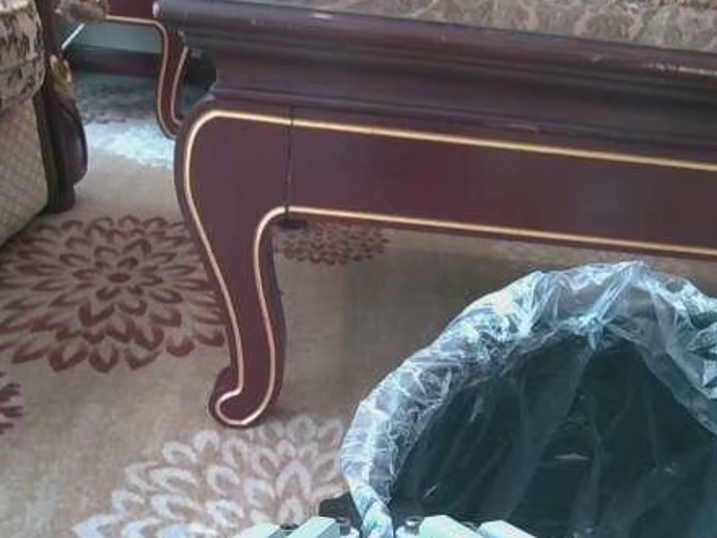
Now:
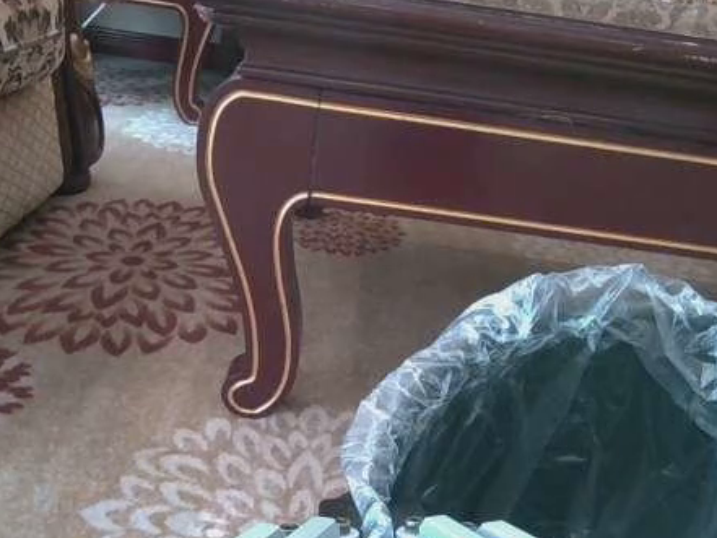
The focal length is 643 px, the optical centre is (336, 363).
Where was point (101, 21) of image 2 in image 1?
[81, 41]
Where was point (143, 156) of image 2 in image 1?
[127, 173]
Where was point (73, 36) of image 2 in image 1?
[53, 58]
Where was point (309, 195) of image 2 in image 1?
[286, 210]
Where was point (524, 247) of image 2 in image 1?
[507, 250]
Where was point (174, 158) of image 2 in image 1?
[159, 173]
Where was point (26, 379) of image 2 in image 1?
[16, 398]
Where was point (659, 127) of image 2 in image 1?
[622, 132]
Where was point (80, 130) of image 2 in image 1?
[63, 150]
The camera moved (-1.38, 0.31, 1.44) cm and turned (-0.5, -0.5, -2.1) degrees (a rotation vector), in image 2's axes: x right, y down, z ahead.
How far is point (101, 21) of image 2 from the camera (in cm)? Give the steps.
Match in image 1: (81, 41)
Lens distortion: small
Without the rotation = (81, 41) rotated by (0.5, 0.5, 2.1) degrees = (98, 26)
Disparity in y = 26 - 21 = 5 px, too small to triangulate
Estimated depth ≈ 240.8 cm
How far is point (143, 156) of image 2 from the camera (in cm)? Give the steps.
Match in image 1: (127, 173)
Lens distortion: small
Without the rotation = (127, 173) rotated by (0.5, 0.5, 2.1) degrees = (140, 160)
Disparity in y = 160 - 156 = 4 px, too small to triangulate
Estimated depth ≈ 160.5 cm
